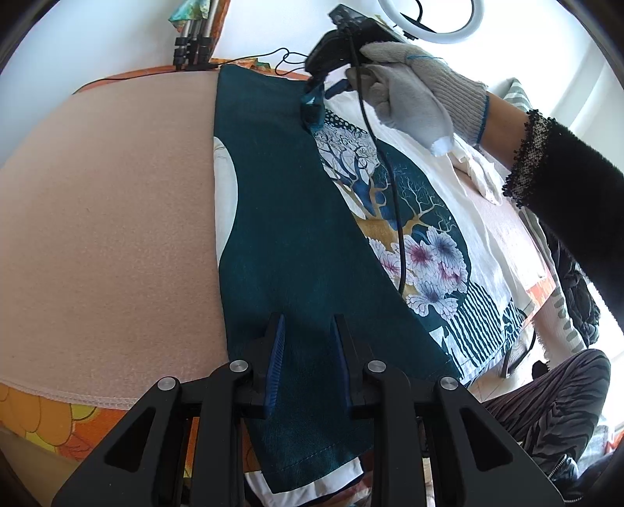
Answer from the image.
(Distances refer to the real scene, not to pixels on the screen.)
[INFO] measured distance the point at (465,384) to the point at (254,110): 359 millimeters
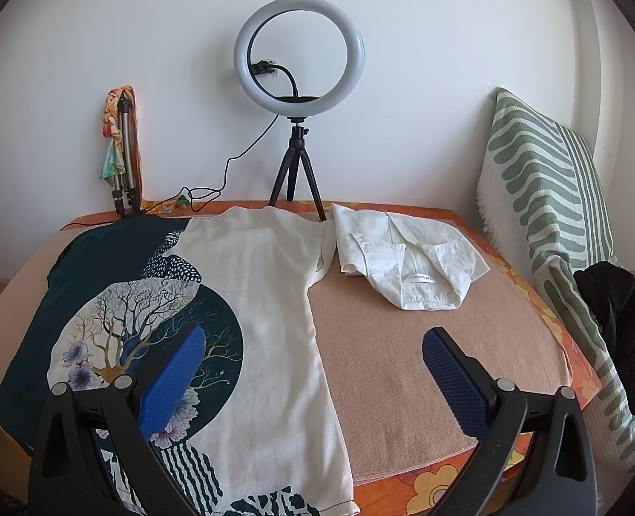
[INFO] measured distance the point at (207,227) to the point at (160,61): 437 millimeters
